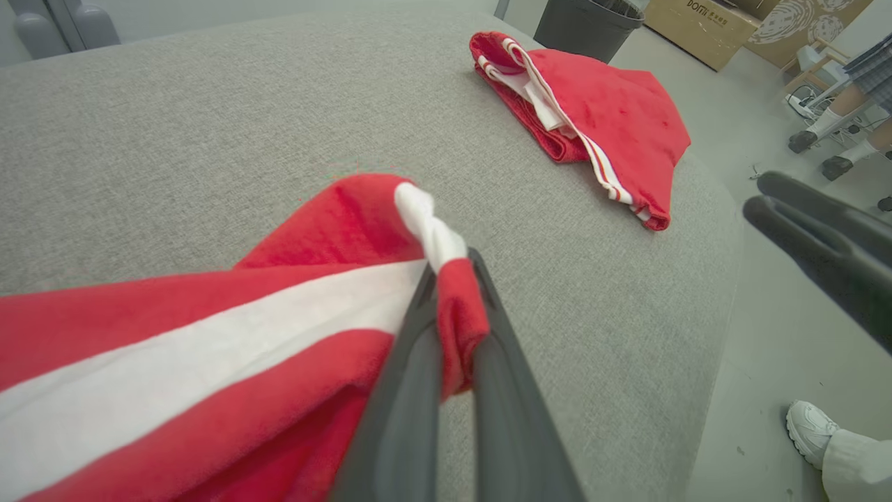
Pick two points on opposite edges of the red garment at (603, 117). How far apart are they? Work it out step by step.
True size ≈ 22.2 cm
Edges: (483, 32), (673, 167)
Size in the image = √((673 − 483)² + (167 − 32)²) = 233 px
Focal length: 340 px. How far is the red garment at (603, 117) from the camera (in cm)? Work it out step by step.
Depth = focal length × true size / size in the image = 340 × 22.2 / 233 = 32.4 cm
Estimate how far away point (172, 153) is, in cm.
17.9
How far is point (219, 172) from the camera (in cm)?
17.9
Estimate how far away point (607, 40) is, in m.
1.027
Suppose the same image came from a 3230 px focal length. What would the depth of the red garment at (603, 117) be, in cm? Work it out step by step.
Depth = focal length × true size / size in the image = 3230 × 22.2 / 233 = 307.8 cm
